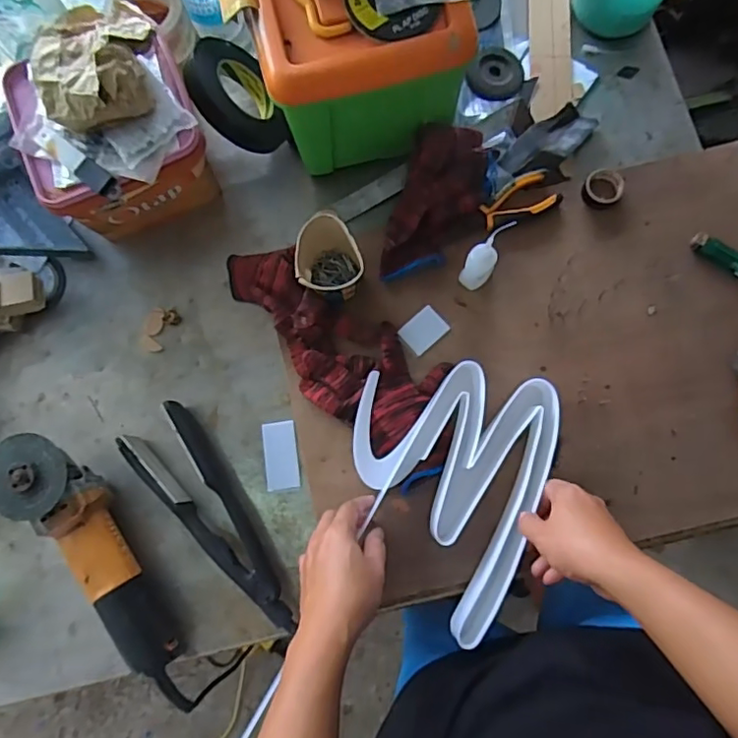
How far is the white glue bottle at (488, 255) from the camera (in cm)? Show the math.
Edges: (504, 223), (470, 290)
Actual size across the line of sight ≈ 8.3 cm
Size in pixels = √((504 − 470)² + (290 − 223)²) = 75 px
Focal length ≈ 570 px
Depth = focal length × actual size ÷ size in pixels = 570 × 8.3 ÷ 75 = 63.1 cm
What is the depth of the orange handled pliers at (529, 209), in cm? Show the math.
Edges: (485, 221), (560, 194)
Actual size across the line of sight ≈ 9.5 cm
Size in pixels = √((560 − 485)² + (221 − 194)²) = 80 px
Depth = focal length × actual size ÷ size in pixels = 570 × 9.5 ÷ 80 = 67.7 cm
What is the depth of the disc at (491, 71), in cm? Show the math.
Edges: (465, 74), (523, 74)
Actual size across the line of sight ≈ 7.4 cm
Size in pixels = 523 − 465 = 58 px
Depth = focal length × actual size ÷ size in pixels = 570 × 7.4 ÷ 58 = 72.7 cm
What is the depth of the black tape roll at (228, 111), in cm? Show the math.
Edges: (205, 37), (262, 154)
Actual size across the line of sight ≈ 15.5 cm
Size in pixels = √((262 − 205)² + (154 − 37)²) = 130 px
Depth = focal length × actual size ÷ size in pixels = 570 × 15.5 ÷ 130 = 68.0 cm
